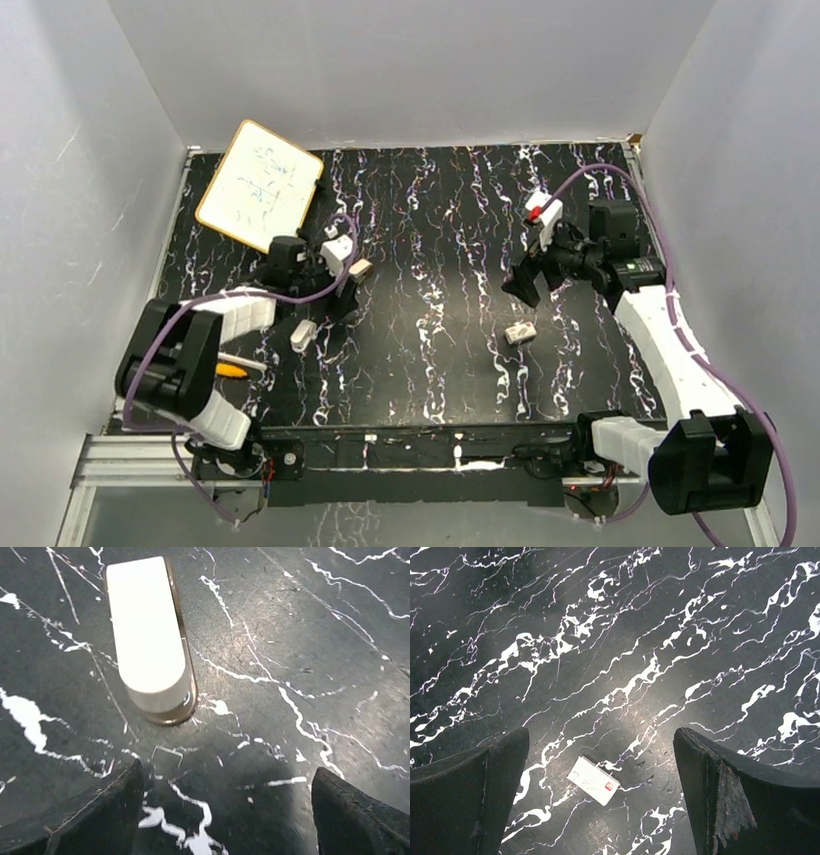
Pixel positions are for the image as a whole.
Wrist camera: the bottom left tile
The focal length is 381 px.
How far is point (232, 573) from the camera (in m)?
0.173
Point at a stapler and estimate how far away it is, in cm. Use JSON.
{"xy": [150, 639], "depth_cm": 12.6}
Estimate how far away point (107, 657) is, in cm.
16.8
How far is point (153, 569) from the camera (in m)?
0.137
